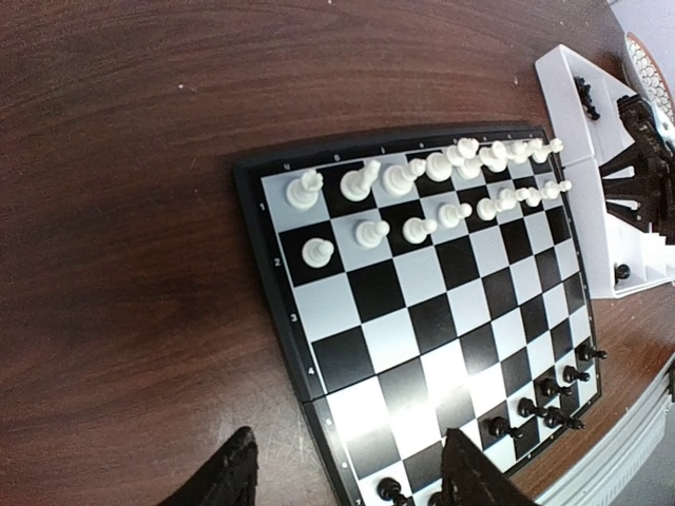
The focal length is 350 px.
- the point at (165,137) camera depth: 190 millimetres
- measured depth of the point at (148,207): 184 millimetres
- the point at (83,192) depth: 170 millimetres
- line length the point at (503,254) to the point at (505,269): 11 millimetres
